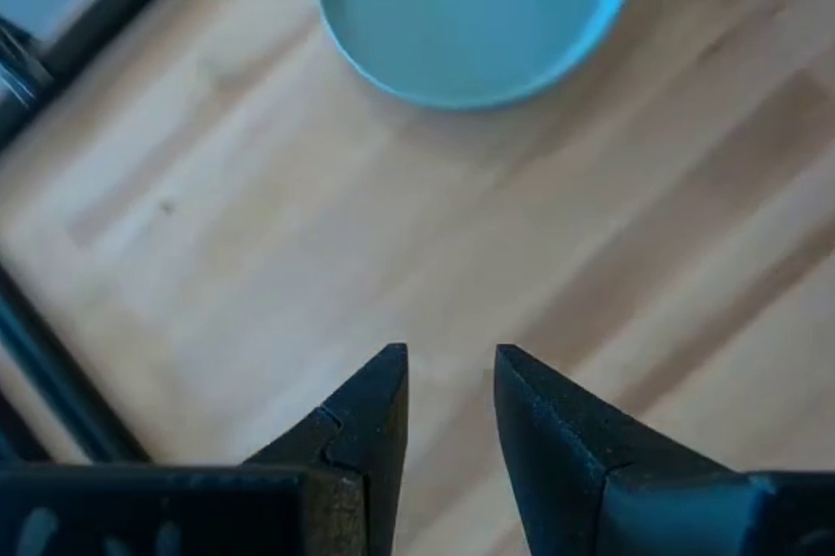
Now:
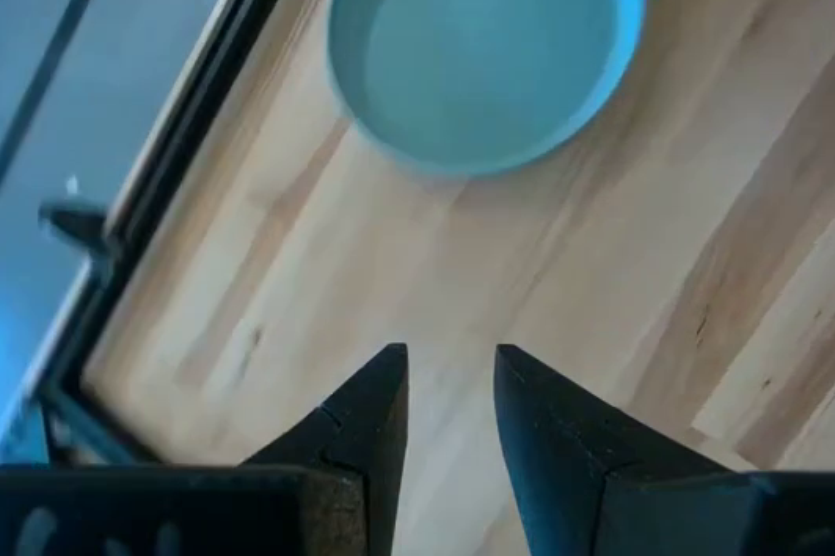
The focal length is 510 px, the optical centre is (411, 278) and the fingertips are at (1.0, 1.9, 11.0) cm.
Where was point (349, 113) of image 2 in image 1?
[319, 15]
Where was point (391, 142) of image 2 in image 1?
[354, 55]
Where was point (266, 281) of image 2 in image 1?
[189, 157]
